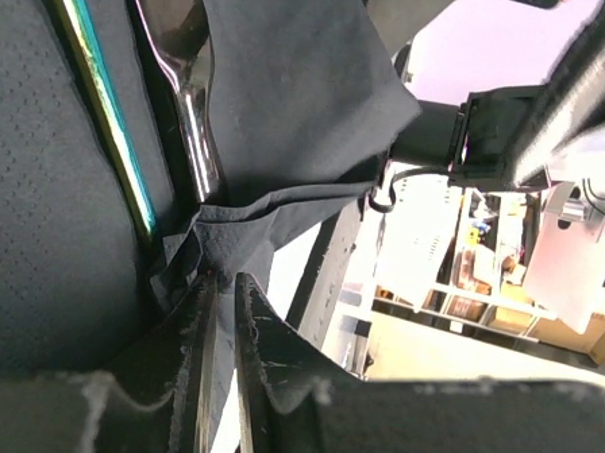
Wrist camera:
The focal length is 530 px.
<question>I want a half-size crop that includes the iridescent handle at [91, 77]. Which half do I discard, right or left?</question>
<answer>right</answer>
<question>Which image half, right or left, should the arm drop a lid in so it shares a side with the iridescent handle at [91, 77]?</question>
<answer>left</answer>
